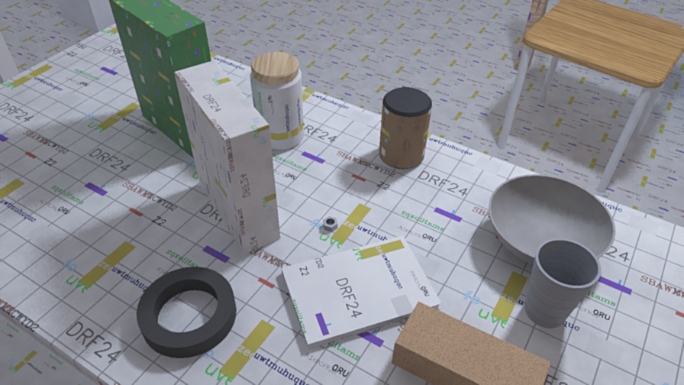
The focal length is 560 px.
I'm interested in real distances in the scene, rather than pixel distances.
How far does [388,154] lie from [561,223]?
0.27 metres

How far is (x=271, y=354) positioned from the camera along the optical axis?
2.152 ft

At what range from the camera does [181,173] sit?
34.48 inches

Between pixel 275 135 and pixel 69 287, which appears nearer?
pixel 69 287

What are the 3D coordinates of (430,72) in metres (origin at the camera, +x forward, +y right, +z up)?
(2.488, 0.395, 0.531)

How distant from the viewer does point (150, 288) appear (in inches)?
27.22

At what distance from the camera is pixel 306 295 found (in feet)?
2.30

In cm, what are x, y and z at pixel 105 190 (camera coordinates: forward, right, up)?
(84.7, -35.8, 0.3)

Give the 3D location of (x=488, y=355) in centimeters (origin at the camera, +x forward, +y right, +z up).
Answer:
(60.7, 15.9, -17.7)

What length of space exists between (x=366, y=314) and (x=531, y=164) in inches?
60.91

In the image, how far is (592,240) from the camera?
76.2 centimetres

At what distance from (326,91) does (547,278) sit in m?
1.86

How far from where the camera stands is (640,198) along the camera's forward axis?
1.94 meters

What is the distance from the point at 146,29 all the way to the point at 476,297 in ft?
1.90

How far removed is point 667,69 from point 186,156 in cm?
148.1

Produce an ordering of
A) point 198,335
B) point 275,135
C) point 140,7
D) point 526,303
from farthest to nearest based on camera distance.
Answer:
point 275,135, point 140,7, point 526,303, point 198,335

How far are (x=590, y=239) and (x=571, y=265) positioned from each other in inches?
4.55

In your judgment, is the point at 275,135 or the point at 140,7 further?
the point at 275,135

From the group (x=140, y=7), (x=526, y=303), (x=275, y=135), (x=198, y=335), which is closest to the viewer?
(x=198, y=335)

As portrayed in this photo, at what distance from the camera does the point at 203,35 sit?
790mm

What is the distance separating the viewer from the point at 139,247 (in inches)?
30.28

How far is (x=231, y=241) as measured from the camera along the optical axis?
77.9 centimetres

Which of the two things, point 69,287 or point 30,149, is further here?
point 30,149
